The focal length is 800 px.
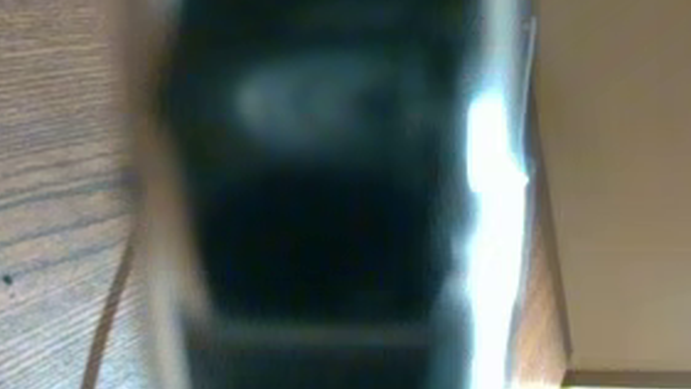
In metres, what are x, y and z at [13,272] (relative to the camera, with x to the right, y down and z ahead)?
(-0.104, 0.025, 0.254)

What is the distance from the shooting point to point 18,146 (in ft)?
0.858

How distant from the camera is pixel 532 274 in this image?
856 millimetres

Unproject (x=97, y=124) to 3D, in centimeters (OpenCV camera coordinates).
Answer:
(-8.9, -2.5, 29.5)

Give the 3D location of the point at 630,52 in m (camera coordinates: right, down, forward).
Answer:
(0.309, -0.152, 0.857)

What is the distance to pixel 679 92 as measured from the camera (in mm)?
848

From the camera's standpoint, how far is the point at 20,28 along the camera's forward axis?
0.270m

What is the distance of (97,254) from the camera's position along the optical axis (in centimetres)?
28.6

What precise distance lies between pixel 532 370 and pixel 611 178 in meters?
0.243

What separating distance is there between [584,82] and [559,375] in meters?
0.351

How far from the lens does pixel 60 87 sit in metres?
0.281

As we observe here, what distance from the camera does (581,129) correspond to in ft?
2.964

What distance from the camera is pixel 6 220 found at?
25.4 centimetres

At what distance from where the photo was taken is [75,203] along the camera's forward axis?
0.281m

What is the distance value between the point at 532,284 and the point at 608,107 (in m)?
0.217
